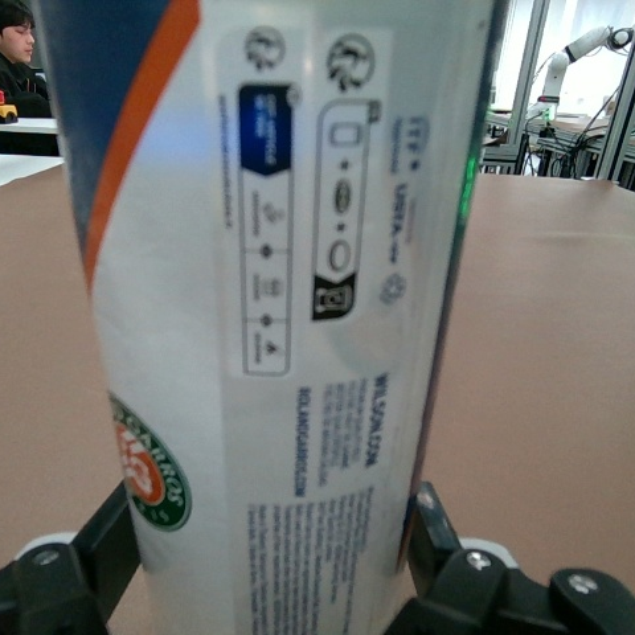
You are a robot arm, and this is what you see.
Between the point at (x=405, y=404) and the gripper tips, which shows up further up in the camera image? The point at (x=405, y=404) is further up in the camera image.
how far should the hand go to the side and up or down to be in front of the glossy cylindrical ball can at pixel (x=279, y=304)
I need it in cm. 0.6 cm right and 7.3 cm up, roughly.
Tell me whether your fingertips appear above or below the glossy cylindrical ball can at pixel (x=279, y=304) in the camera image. The fingertips appear below the glossy cylindrical ball can at pixel (x=279, y=304) in the camera image.
